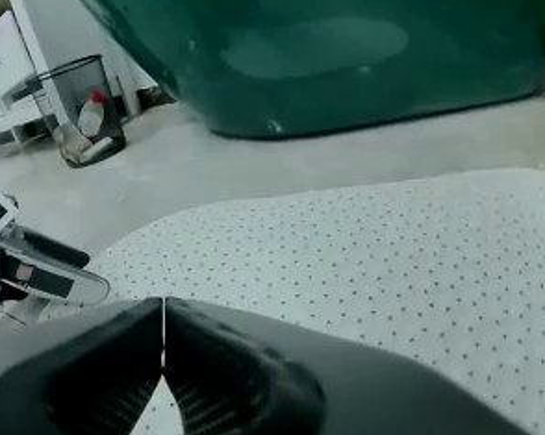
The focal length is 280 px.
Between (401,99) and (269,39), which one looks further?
(401,99)

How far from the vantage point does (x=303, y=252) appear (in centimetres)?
29.0

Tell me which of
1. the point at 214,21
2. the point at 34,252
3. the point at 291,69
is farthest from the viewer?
the point at 291,69

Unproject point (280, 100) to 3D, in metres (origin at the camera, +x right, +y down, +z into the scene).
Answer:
(0.022, -0.193, 0.457)

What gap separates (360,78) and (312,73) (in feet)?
0.260

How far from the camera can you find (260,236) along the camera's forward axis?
315mm

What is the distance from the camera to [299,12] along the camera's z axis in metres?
0.350

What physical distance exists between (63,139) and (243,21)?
1.800ft

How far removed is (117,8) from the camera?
350 millimetres

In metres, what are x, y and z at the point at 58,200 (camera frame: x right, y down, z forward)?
(-0.422, -0.018, 0.453)

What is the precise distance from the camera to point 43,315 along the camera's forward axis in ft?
0.756

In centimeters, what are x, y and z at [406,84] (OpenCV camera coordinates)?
(23.4, -20.5, 44.4)

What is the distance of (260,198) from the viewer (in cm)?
37.3

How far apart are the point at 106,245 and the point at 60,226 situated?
13.6 centimetres

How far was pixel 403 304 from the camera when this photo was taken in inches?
9.14

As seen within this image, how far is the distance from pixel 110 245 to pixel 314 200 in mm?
266

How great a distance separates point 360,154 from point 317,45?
17.6 cm

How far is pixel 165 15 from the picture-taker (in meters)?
0.356

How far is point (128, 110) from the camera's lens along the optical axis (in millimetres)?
1024

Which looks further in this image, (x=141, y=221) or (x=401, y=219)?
(x=141, y=221)

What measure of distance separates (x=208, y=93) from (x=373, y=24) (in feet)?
0.978

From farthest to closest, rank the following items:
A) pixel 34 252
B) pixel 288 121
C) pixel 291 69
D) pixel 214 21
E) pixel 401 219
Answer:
1. pixel 288 121
2. pixel 291 69
3. pixel 214 21
4. pixel 401 219
5. pixel 34 252

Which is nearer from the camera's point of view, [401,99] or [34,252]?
[34,252]
